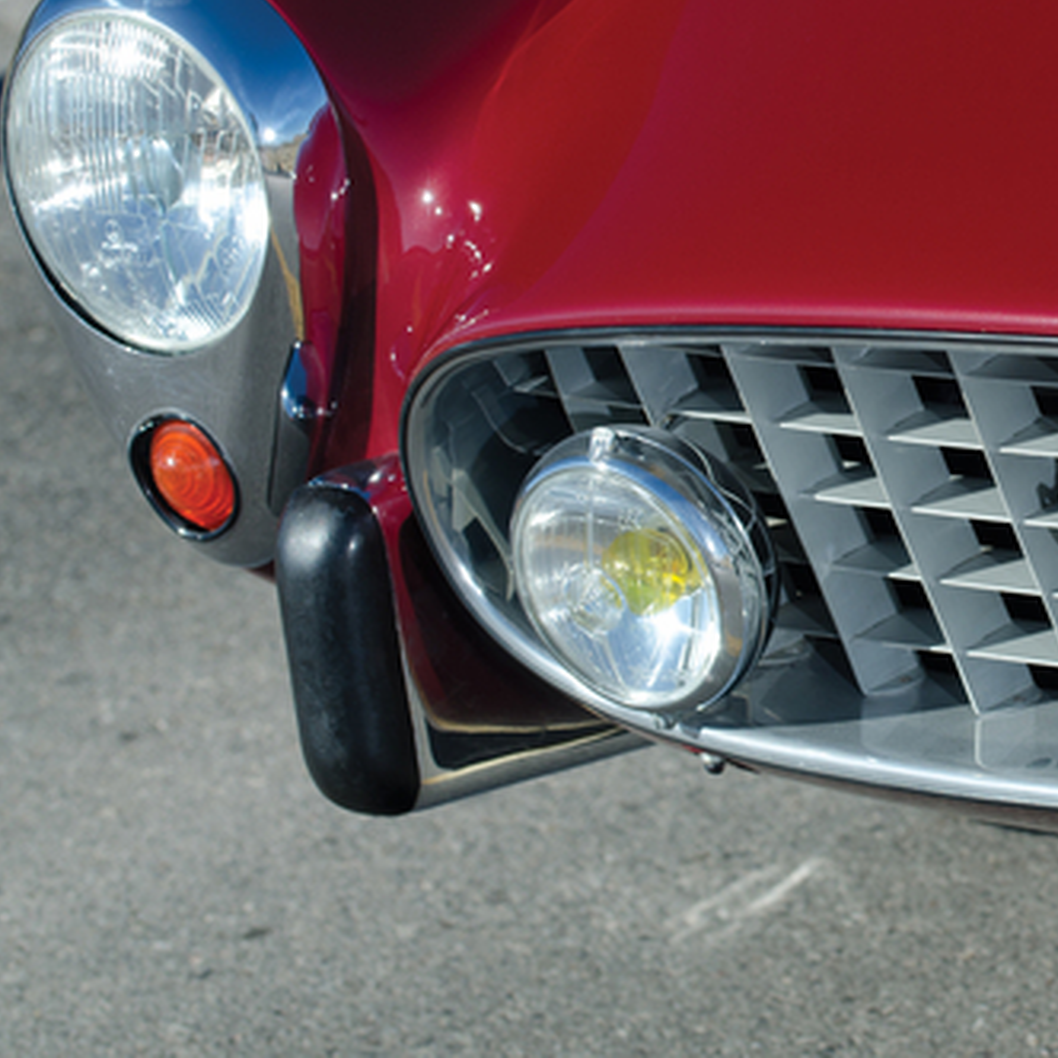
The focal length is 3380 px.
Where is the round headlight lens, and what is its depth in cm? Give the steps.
Location: (138, 180)
Edges: (68, 17), (205, 342)
Span in the image = sqrt((205 - 68)^2 + (342 - 17)^2) = 353 px
Physical span ≈ 18.4 cm
Distance from the camera = focal length * physical span / span in the image = 3380 * 18.4 / 353 = 176.2 cm
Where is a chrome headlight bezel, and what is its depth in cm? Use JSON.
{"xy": [269, 320], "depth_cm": 175.7}
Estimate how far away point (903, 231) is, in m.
1.56
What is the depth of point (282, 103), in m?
1.74
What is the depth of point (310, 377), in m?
1.76
